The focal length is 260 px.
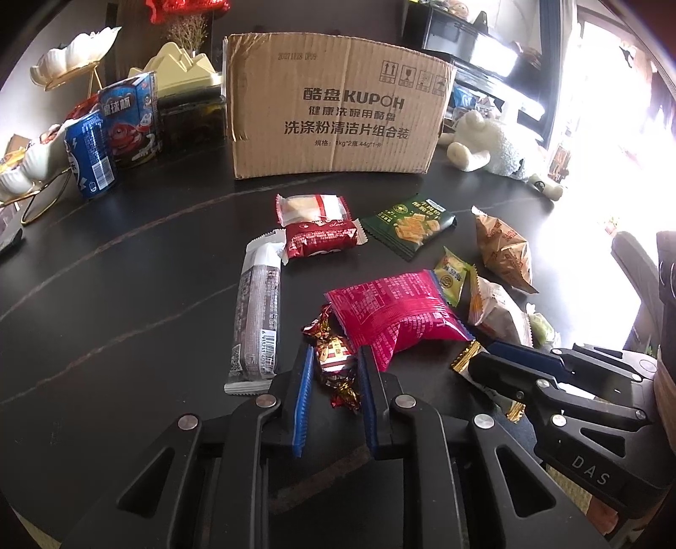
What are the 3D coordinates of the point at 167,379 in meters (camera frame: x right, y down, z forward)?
(-0.093, 0.051, 0.116)

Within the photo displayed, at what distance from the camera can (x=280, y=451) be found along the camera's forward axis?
0.211 ft

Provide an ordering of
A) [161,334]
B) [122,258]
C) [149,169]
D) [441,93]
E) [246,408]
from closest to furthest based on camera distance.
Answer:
[246,408] → [161,334] → [122,258] → [441,93] → [149,169]

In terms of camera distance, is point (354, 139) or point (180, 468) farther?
point (354, 139)

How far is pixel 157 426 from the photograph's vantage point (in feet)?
0.323

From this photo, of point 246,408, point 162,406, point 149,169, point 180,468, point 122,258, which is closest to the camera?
point 180,468

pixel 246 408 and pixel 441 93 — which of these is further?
pixel 441 93

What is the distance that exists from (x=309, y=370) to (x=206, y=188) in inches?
8.95

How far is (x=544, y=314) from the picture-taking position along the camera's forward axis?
18.1cm

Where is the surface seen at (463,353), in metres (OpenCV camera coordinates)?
(0.081, 0.041, 0.145)

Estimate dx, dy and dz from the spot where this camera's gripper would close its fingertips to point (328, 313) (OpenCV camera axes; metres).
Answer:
(-0.004, -0.020, 0.013)

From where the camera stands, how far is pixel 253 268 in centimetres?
15.2

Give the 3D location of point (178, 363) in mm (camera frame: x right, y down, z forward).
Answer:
(-89, 43, 123)

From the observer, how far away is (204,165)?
0.268 metres

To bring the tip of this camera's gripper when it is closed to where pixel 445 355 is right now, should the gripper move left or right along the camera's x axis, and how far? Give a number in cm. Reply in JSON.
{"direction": "right", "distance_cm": 6.9}

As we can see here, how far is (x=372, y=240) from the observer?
0.208 m

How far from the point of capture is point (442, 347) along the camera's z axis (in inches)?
5.96

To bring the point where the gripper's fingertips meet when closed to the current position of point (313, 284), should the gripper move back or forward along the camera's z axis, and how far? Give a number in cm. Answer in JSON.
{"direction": "forward", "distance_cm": 4.1}

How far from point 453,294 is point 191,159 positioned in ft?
1.140

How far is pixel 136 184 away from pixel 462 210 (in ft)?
1.317

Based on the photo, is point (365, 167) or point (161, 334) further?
point (365, 167)

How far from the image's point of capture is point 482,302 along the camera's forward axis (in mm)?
144

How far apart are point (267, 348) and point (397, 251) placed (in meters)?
0.128

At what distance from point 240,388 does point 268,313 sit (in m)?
0.042

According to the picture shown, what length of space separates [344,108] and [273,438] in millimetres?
260

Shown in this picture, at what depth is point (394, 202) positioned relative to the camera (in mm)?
250

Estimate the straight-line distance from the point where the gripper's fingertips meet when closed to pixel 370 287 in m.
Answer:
0.041
